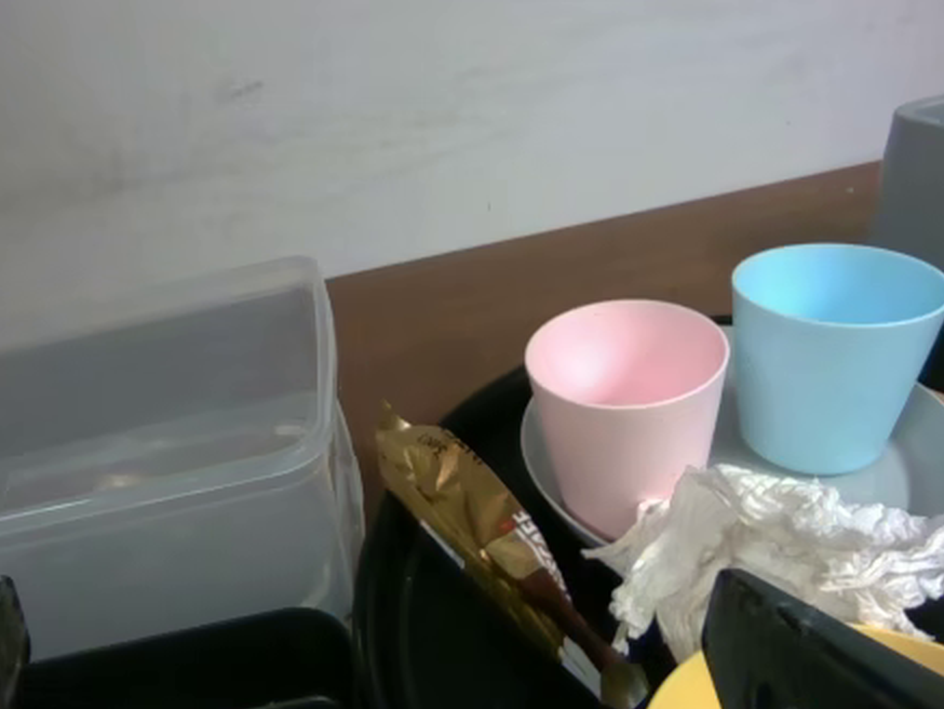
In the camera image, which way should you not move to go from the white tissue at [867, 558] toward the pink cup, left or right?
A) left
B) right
B
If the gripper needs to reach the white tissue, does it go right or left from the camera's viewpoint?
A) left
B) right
B
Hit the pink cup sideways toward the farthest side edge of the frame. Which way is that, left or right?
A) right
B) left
B
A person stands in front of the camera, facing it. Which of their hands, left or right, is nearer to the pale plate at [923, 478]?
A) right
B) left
B
